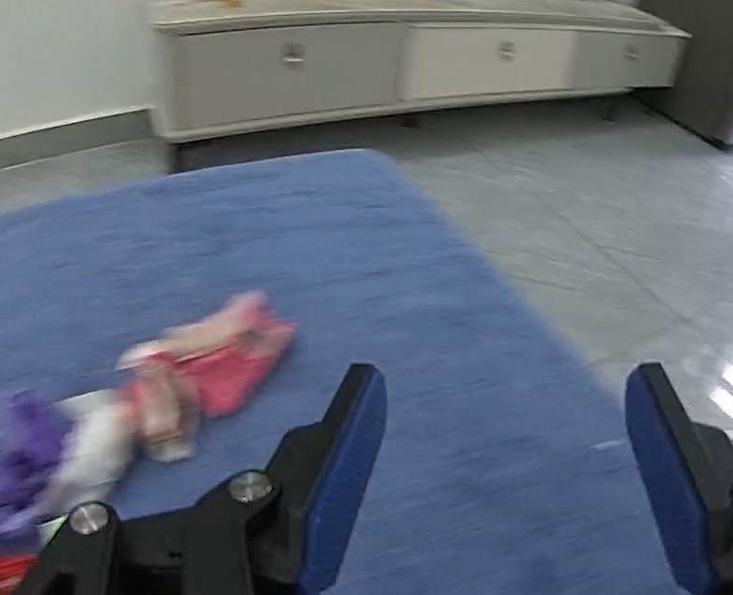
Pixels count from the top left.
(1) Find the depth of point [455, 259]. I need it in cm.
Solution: Its depth is about 43.0cm.
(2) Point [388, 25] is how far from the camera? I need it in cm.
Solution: Close to 131.4cm.
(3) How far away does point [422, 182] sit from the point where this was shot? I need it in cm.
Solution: Approximately 144.0cm.
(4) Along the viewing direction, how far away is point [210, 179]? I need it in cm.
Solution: Its depth is about 49.3cm.
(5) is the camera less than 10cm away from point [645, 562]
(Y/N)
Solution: N
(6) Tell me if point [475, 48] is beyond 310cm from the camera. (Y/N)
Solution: N
